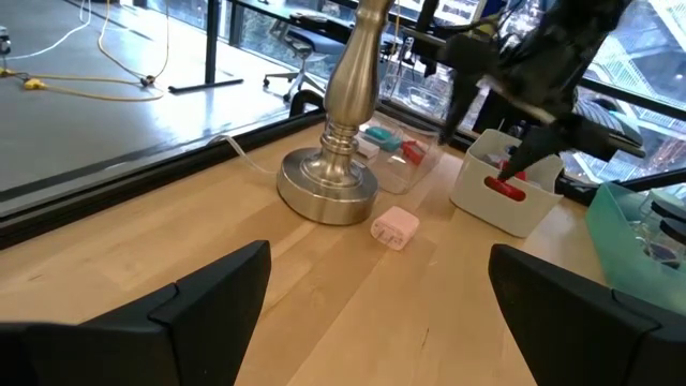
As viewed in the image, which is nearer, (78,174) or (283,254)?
(283,254)

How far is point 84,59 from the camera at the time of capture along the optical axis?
9.218 feet

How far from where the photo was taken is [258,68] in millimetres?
3532

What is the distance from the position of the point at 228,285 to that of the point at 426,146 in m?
0.650

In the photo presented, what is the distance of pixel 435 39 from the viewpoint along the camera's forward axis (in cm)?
113.9

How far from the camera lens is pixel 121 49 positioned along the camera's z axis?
3181mm

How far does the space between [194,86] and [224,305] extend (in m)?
3.263

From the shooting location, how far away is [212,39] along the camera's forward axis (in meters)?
2.944

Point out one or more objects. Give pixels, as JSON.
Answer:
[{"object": "clear tray", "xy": [413, 150]}]

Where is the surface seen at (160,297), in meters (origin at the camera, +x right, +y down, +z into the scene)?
(-0.037, 0.020, 0.068)

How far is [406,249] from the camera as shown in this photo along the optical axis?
40.9 centimetres

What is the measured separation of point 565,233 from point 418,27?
0.923 meters

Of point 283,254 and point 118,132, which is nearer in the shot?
point 283,254

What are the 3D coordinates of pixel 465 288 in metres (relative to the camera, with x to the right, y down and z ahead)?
(0.131, 0.101, 0.379)

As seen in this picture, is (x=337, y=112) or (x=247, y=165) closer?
(x=337, y=112)

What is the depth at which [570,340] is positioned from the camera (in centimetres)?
7.2

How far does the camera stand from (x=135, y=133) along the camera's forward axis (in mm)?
2128

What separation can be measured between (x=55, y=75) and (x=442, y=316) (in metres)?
3.195
